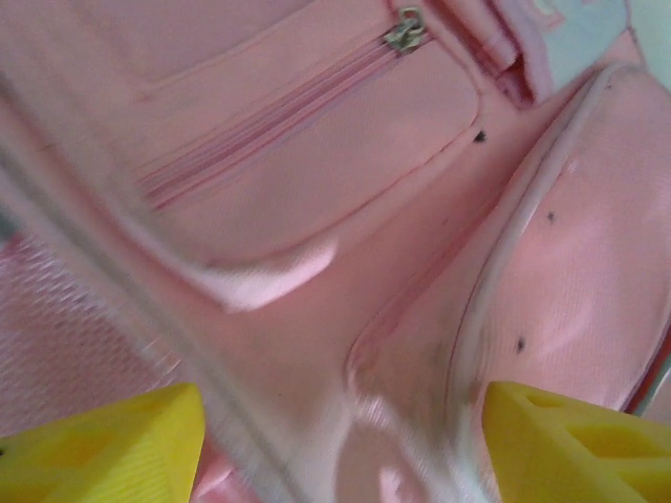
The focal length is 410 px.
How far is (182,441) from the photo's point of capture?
84mm

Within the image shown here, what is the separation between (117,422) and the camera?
0.240 feet

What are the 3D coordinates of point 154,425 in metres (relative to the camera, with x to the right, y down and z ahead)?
(-0.032, 0.031, 0.073)

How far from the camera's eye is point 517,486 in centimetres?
7.8

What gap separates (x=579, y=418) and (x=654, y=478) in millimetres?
14

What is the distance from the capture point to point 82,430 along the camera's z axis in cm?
7.2

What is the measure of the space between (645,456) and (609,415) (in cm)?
1.0

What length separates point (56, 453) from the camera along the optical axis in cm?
6.8

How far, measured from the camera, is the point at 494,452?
0.294ft

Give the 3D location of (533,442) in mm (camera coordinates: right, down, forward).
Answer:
(35, 34, 72)

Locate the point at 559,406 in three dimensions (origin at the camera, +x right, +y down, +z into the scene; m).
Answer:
(0.042, 0.029, 0.077)

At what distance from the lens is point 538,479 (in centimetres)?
7.0

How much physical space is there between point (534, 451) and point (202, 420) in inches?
2.74

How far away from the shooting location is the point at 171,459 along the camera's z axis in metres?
0.079

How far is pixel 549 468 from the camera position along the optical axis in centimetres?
6.6

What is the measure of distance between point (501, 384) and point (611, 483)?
3.3cm
